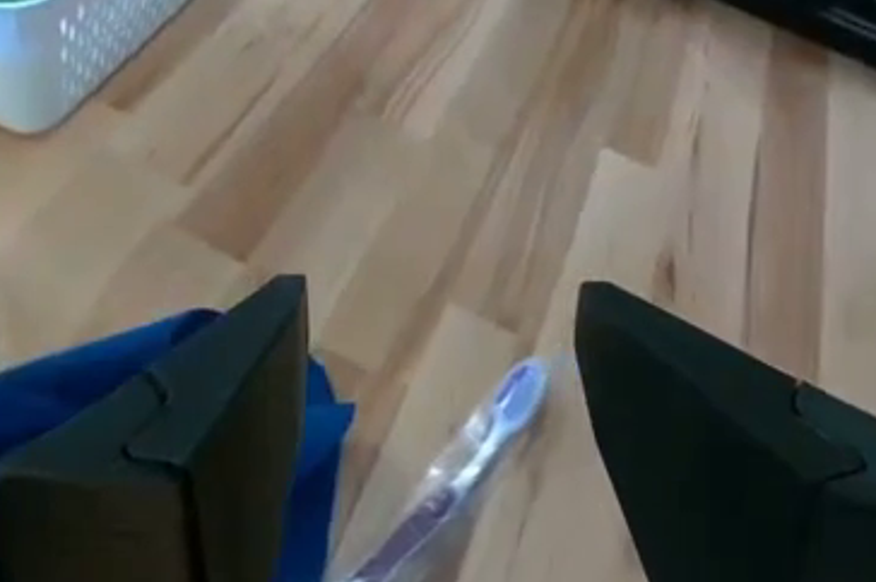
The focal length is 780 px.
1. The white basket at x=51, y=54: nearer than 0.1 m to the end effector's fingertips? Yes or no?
no
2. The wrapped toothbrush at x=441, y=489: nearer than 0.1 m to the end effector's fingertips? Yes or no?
no
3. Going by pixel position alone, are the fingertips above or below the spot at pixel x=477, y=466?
above
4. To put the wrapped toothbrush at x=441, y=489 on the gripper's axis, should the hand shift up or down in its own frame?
down
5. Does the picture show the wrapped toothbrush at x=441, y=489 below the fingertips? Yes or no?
yes
